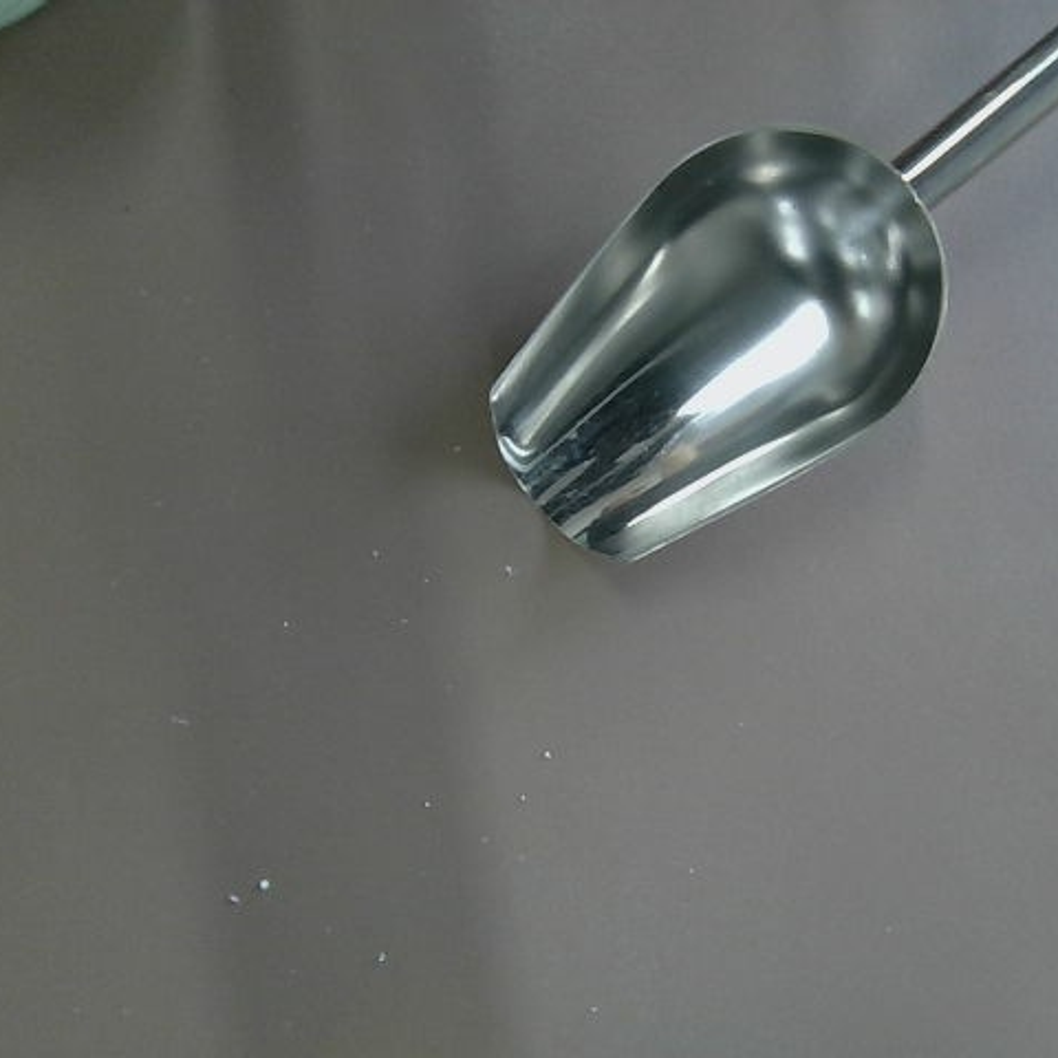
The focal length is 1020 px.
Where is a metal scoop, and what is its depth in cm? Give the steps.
Position in the image: (754, 318)
Edges: (732, 139), (937, 326)
Apparent span = √((937 - 732)² + (326 - 139)²) = 277 px
True span ≈ 8.2 cm
Distance from the camera = focal length · true span / apparent span = 1020 · 8.2 / 277 = 30.2 cm
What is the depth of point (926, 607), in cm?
34.6
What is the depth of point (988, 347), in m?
0.34
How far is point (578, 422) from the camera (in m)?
0.32
